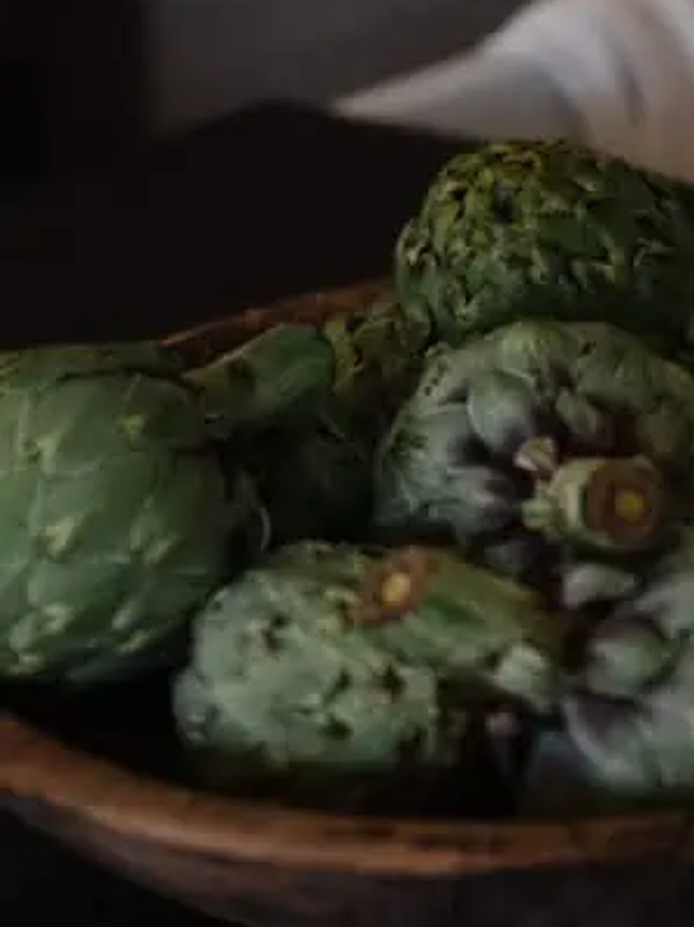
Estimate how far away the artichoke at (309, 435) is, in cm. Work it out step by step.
Edge pixels: (225, 441), (424, 351)
True size ≈ 5.2 cm
Apparent size = √((424 − 225)² + (441 − 351)²) = 218 px
Focal length ≈ 3150 px
Distance = focal length × true size / apparent size = 3150 × 5.2 / 218 = 75.1 cm
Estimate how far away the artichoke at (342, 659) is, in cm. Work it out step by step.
Edge pixels: (171, 685), (558, 683)
True size ≈ 8.1 cm
Apparent size = √((558 − 171)² + (685 − 683)²) = 387 px
Distance = focal length × true size / apparent size = 3150 × 8.1 / 387 = 65.9 cm
